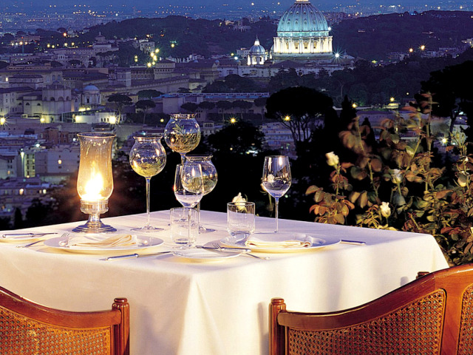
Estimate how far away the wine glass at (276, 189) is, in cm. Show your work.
Opposite edges: (276, 155), (276, 232)
Actual size ≈ 20.4 cm
Apparent size = 232 - 155 = 77 px
Focal length ≈ 1520 px
Depth = focal length * actual size / apparent size = 1520 * 20.4 / 77 = 402.7 cm
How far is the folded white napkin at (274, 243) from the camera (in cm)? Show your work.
Opposite edges: (245, 243), (311, 242)
Actual size ≈ 16.8 cm
Apparent size = sqrt((311 - 245)^2 + (243 - 242)^2) = 66 px
Depth = focal length * actual size / apparent size = 1520 * 16.8 / 66 = 386.9 cm
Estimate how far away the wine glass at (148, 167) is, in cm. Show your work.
Opposite edges: (147, 136), (147, 232)
Actual size ≈ 25.9 cm
Apparent size = 232 - 136 = 96 px
Depth = focal length * actual size / apparent size = 1520 * 25.9 / 96 = 410.1 cm
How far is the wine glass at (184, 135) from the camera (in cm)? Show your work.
Opposite edges: (181, 113), (182, 163)
Actual size ≈ 14.2 cm
Apparent size = sqrt((182 - 181)^2 + (163 - 113)^2) = 50 px
Depth = focal length * actual size / apparent size = 1520 * 14.2 / 50 = 431.7 cm
